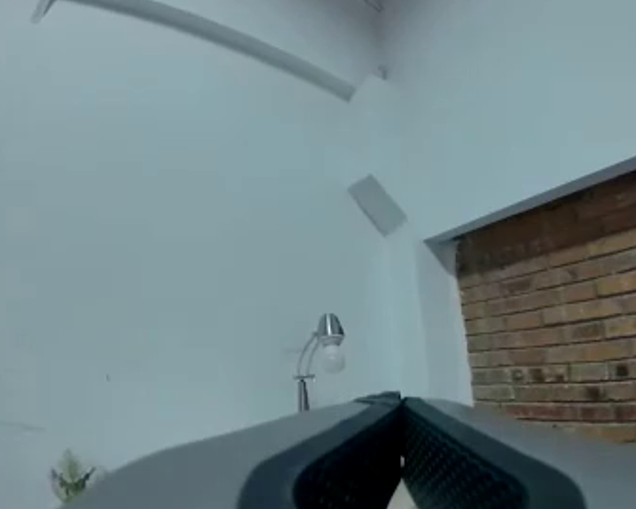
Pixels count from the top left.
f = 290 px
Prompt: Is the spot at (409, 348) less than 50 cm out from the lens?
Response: No

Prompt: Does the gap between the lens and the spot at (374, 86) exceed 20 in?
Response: Yes

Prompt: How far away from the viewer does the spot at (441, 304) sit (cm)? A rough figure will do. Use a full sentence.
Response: In camera coordinates, the spot at (441, 304) has a depth of 90 cm.

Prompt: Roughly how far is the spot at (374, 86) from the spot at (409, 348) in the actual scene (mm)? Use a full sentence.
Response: Between the spot at (374, 86) and the spot at (409, 348), the distance is 1028 mm.

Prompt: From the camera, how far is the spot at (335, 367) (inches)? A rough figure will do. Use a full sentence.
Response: The distance between the lens and the spot at (335, 367) is 22 in.

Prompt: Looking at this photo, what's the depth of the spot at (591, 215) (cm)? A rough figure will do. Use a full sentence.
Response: Looking through the camera, the spot at (591, 215) is about 55 cm away.

